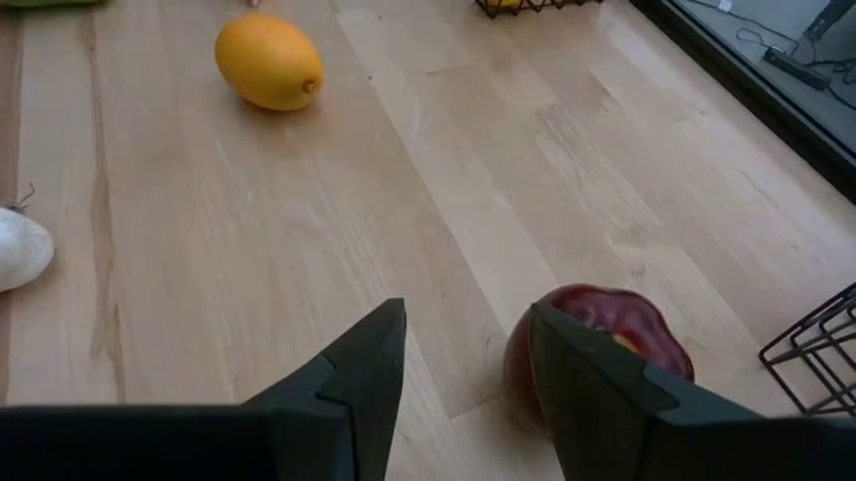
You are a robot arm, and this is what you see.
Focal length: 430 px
> In standard image coordinates, is the x value of the dark red apple less than half the image width?
No
> Poking the dark red apple so it drifts toward the yellow fruit @ (x=269, y=60): left or right side, as the camera sees it?
Right
> If this picture were rotated 90 degrees counterclockwise, which of the dark red apple or the yellow fruit @ (x=269, y=60) would be further left?
The yellow fruit
> Reading the photo as a north-up map, which of the yellow fruit @ (x=269, y=60) or the dark red apple would you reach first when walking in from its southern edge?
The dark red apple
> For someone facing the lens head-on, which arm, right or left, could reach the yellow fruit @ (x=269, y=60) without crossing their body?
Right
> Suppose a depth sensor read the yellow fruit @ (x=269, y=60) as exactly as far away as the dark red apple, and the reading for the dark red apple was accurate. Was the reading for the yellow fruit @ (x=269, y=60) too low or too high?
Too low
